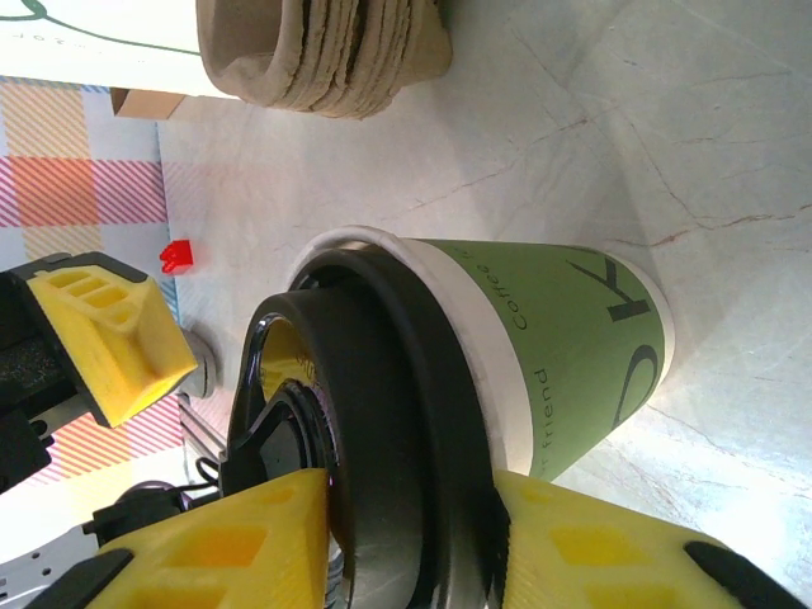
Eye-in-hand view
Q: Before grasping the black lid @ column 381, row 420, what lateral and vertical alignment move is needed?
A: 0.2 in to the left; 0.8 in up
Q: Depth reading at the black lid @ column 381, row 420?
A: 3.2 in
